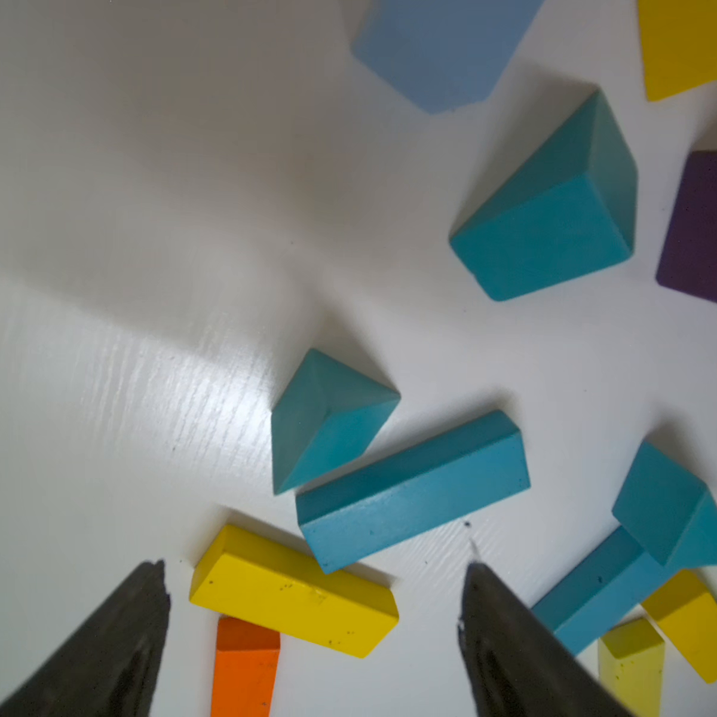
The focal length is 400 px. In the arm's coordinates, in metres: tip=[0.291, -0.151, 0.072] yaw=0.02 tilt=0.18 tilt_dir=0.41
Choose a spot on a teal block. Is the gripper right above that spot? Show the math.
Teal block: at (551, 230)
Where the gripper would land: (294, 480)
Offset right in the image ≈ 0.074 m
Offset up in the image ≈ 0.071 m
Image right, in the arm's axes = (cos(yaw), sin(yaw)) = (cos(0.02), sin(0.02)) = (1.000, 0.020)
Image up, in the arm's axes = (-sin(yaw), cos(yaw)) = (-0.020, 1.000)
Move = offset right · image right + offset up · image up = 0.074 · (1.000, 0.020) + 0.071 · (-0.020, 1.000) = (0.073, 0.072) m
Target = tip + move = (0.291, -0.151) + (0.073, 0.072) = (0.364, -0.079) m
Length of the move = √(0.073² + 0.072²) = 0.103 m
Lined up (within 0.02 m)? 0.103 ≥ 0.02, so no
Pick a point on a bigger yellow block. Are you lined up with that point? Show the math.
Bigger yellow block: at (256, 581)
Where the gripper would land: (294, 480)
Offset right in the image ≈ -0.015 m
Offset up in the image ≈ -0.057 m
Image right, in the arm's axes = (cos(yaw), sin(yaw)) = (cos(0.02), sin(0.02)) = (1.000, 0.020)
Image up, in the arm's axes = (-sin(yaw), cos(yaw)) = (-0.020, 1.000)
Move = offset right · image right + offset up · image up = -0.015 · (1.000, 0.020) + (-0.057) · (-0.020, 1.000) = (-0.014, -0.057) m
Target = tip + move = (0.291, -0.151) + (-0.014, -0.057) = (0.277, -0.208) m
Length of the move = √((-0.014)² + (-0.057)²) = 0.059 m
Lined up (within 0.02 m)? 0.059 ≥ 0.02, so no
